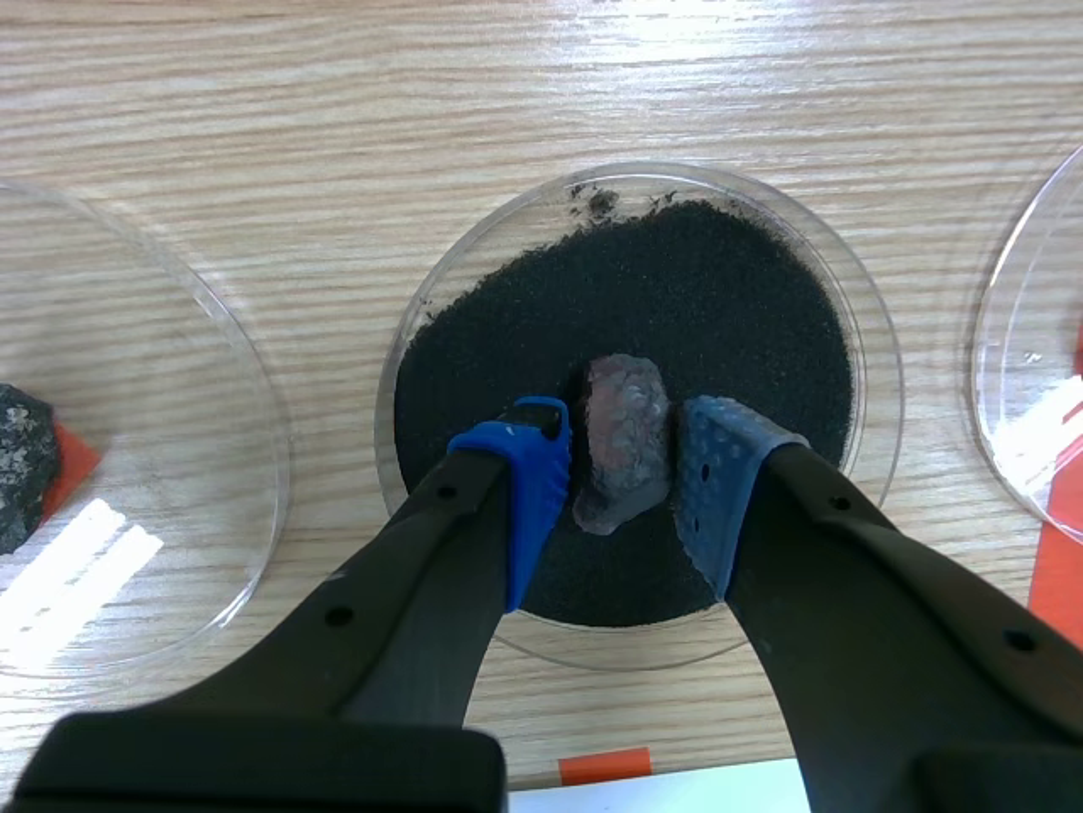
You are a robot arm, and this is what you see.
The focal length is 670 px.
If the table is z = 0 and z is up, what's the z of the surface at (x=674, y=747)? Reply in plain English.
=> Measured up from the table, the surface at (x=674, y=747) is at 0.000 metres.
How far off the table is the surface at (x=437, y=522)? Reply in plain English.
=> The surface at (x=437, y=522) is 0.034 metres above the table.
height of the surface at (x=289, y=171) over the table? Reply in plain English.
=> Measured up from the table, the surface at (x=289, y=171) is at 0.000 metres.
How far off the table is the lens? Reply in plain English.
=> The lens's height over the table is 0.124 metres.
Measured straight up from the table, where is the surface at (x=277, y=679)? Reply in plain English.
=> The surface at (x=277, y=679) is 0.064 metres above the table.
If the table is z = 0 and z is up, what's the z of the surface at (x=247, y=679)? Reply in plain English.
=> The surface at (x=247, y=679) is 0.064 metres above the table.
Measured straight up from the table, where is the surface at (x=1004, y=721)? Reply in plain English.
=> Relative to the table, the height of the surface at (x=1004, y=721) is 0.074 metres.
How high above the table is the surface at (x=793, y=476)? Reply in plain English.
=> Measured up from the table, the surface at (x=793, y=476) is at 0.029 metres.
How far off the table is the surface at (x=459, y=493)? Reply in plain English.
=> Relative to the table, the height of the surface at (x=459, y=493) is 0.025 metres.
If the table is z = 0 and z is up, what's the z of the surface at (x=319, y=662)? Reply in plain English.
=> Measured up from the table, the surface at (x=319, y=662) is at 0.062 metres.
